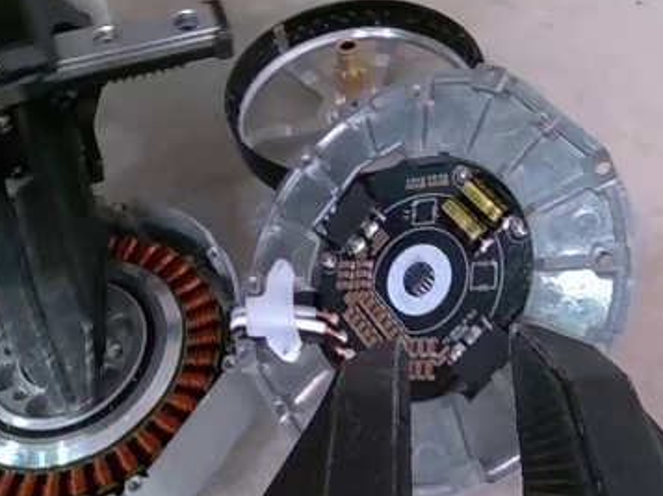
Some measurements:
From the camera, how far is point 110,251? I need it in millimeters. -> 197
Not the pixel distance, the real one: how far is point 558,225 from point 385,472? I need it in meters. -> 0.092
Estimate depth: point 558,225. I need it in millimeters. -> 145
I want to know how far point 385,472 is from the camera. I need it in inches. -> 2.6
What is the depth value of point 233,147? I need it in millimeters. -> 257
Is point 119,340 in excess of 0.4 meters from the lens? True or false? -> false
